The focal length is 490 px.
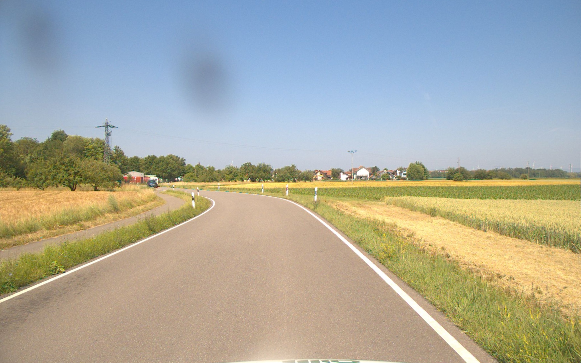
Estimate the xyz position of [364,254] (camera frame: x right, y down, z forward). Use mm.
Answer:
(1371, 1449, 9738)

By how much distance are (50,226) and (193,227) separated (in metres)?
6.25

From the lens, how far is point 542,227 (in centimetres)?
1718

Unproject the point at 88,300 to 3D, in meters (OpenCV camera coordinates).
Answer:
(-2.80, 1.58, 6.61)

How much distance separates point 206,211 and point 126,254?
16.1m

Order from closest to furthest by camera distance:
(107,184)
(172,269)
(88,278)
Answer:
(88,278), (172,269), (107,184)

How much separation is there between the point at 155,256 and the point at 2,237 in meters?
8.18

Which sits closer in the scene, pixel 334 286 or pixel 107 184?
pixel 334 286

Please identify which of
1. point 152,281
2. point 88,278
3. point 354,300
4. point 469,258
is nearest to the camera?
point 354,300

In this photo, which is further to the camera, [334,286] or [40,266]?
[40,266]

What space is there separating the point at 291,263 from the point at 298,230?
551 centimetres

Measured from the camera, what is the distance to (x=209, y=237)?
1401 centimetres

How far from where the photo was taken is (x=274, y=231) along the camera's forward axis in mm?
14726

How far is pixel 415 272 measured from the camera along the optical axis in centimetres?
748

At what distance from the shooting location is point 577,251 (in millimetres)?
14525

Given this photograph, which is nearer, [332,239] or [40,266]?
[40,266]

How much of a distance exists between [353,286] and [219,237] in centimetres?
747

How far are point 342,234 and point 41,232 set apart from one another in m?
11.6

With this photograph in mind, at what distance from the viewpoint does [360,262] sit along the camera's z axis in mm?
8808

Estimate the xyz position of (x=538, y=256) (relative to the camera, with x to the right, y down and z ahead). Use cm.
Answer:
(660, 203, 1328)

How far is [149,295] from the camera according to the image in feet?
22.0

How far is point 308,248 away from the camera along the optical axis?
10.8m

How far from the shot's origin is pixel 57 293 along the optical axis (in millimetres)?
7059
